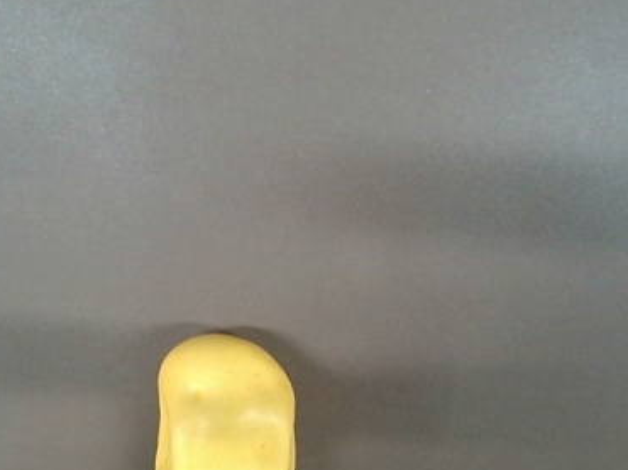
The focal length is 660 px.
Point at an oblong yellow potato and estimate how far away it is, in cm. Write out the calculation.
Position in the image: (227, 440)
Edges: (157, 444), (293, 449)
Apparent size = √((293 − 157)² + (449 − 444)²) = 136 px
True size ≈ 5.2 cm
Depth = focal length × true size ÷ apparent size = 660 × 5.2 ÷ 136 = 25.2 cm
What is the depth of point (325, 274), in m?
0.27
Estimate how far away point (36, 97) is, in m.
0.25
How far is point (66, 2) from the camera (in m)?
0.24
